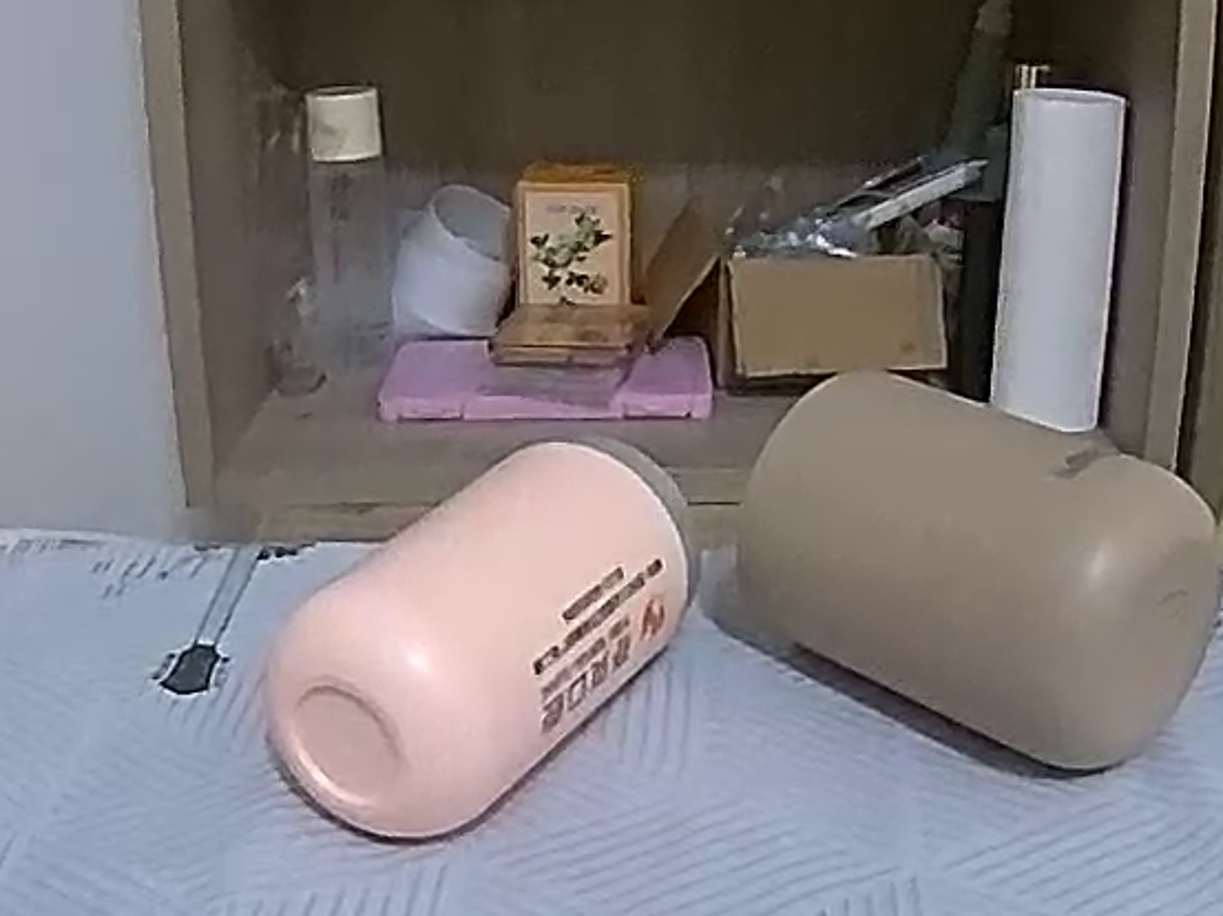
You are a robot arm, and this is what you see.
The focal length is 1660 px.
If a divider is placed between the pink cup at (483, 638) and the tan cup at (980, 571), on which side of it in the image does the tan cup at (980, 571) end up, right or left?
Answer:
right
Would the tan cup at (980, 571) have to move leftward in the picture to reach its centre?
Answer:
yes
